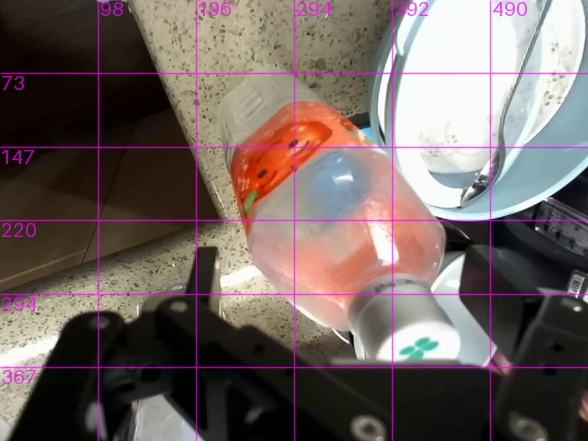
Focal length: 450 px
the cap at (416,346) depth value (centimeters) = 15
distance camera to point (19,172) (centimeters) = 102
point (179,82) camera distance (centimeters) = 38
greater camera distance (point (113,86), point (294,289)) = point (113,86)
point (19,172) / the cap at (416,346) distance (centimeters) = 112
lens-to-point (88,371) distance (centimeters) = 9
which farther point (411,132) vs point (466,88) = point (466,88)
